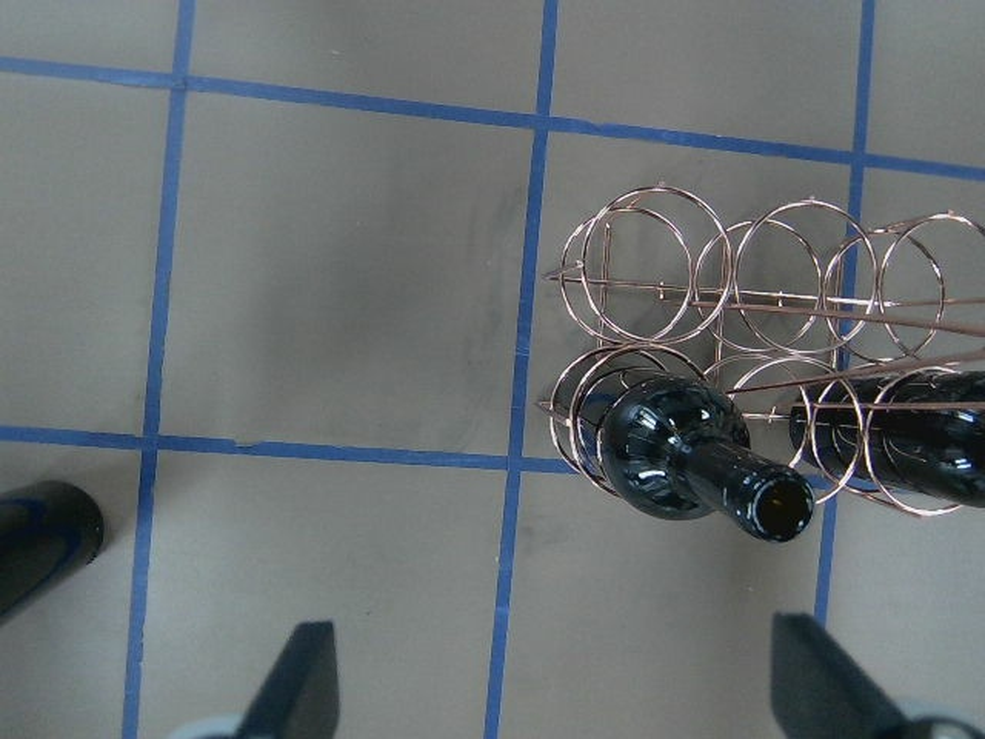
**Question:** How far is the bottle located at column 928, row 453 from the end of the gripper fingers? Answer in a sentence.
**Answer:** Distance from the claw tips to the bottle located at column 928, row 453 is estimated at 0.305 meters.

